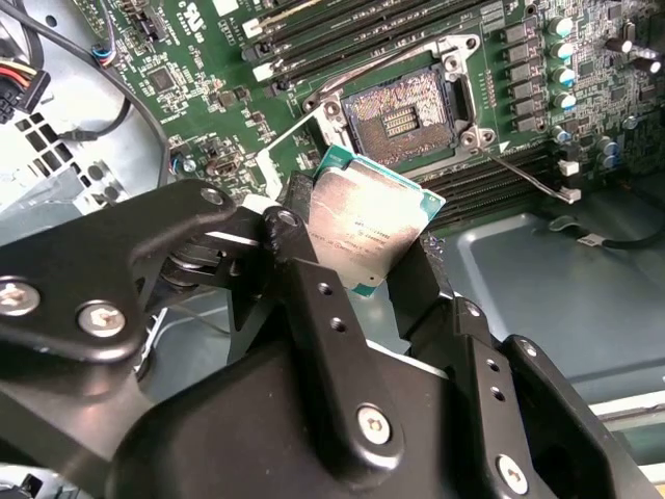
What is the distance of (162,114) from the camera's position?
24.7 cm

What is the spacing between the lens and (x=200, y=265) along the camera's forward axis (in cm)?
10.8

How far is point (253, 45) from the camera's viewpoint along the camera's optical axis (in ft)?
0.70

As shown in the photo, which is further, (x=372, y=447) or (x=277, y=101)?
(x=277, y=101)

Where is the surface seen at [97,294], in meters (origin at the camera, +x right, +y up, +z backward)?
(-0.038, -0.008, -0.066)

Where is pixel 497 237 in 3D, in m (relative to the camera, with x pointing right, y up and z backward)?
(0.114, 0.007, -0.282)

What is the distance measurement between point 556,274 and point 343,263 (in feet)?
0.50

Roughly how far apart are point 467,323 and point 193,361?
0.23 metres

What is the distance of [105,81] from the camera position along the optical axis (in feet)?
0.80

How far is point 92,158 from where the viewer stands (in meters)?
0.27

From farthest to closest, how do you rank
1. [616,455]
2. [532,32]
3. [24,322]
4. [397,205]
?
[532,32] → [397,205] → [616,455] → [24,322]

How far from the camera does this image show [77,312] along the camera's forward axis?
0.202ft

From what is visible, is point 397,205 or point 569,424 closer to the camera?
point 569,424

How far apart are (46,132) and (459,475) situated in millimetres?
291

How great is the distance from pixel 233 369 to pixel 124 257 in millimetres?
29

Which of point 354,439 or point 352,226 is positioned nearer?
point 354,439

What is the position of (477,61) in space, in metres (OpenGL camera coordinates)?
(0.081, 0.103, -0.227)

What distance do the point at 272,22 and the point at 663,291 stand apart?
9.48 inches

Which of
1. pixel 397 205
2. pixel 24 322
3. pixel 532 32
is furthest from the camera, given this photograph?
pixel 532 32

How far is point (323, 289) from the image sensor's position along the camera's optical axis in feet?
0.29

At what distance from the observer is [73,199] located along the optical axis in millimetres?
190

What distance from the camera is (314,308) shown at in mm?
81

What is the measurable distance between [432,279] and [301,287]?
5.9 centimetres
